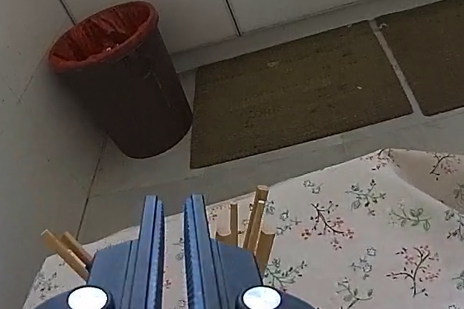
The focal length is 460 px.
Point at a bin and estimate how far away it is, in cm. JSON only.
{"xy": [113, 59], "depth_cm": 89.0}
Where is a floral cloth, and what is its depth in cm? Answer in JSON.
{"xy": [377, 239], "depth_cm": 40.7}
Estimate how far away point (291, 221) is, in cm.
45.9
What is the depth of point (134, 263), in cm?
9.3
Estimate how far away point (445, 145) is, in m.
0.744
